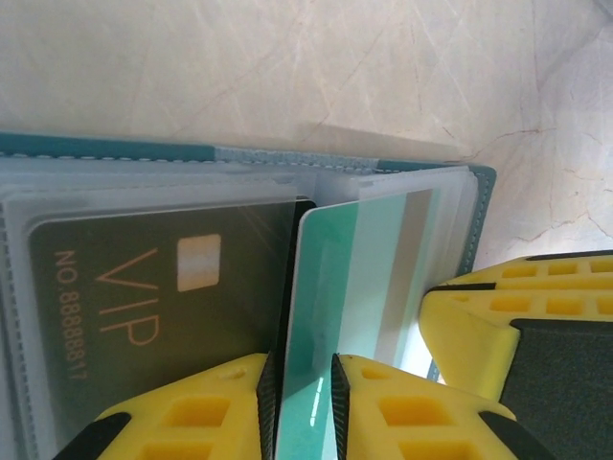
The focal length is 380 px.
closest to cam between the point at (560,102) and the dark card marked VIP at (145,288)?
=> dark card marked VIP at (145,288)
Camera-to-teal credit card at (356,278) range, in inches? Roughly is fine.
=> 4
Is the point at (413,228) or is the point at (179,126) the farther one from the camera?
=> point at (413,228)
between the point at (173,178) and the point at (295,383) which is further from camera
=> point at (295,383)
